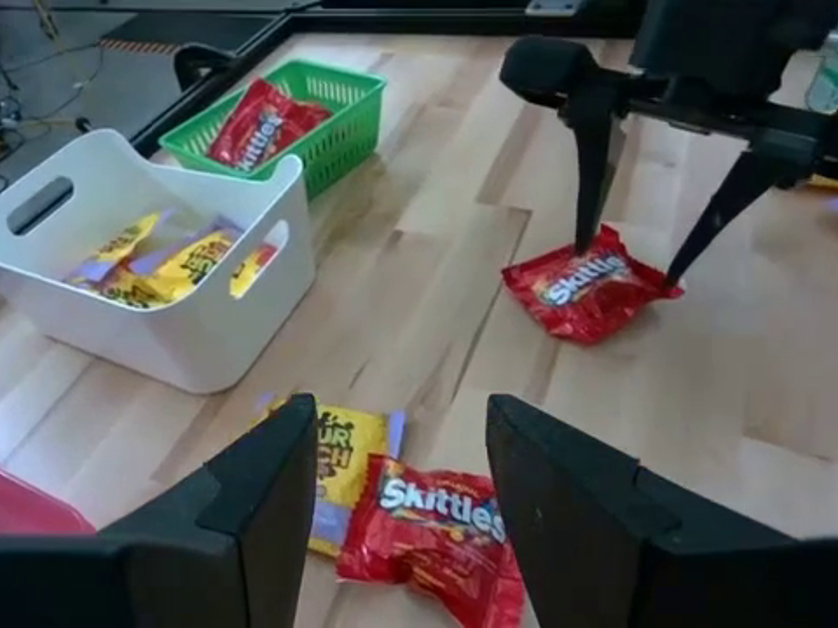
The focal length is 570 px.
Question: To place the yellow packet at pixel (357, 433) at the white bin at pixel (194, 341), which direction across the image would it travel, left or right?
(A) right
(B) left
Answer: (B) left

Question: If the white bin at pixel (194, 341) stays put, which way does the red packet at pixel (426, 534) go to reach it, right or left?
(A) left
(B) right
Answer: (A) left

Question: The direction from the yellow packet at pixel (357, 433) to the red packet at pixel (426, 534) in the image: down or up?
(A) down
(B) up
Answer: (A) down

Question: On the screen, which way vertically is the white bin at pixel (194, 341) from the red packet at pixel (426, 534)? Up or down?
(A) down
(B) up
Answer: (B) up

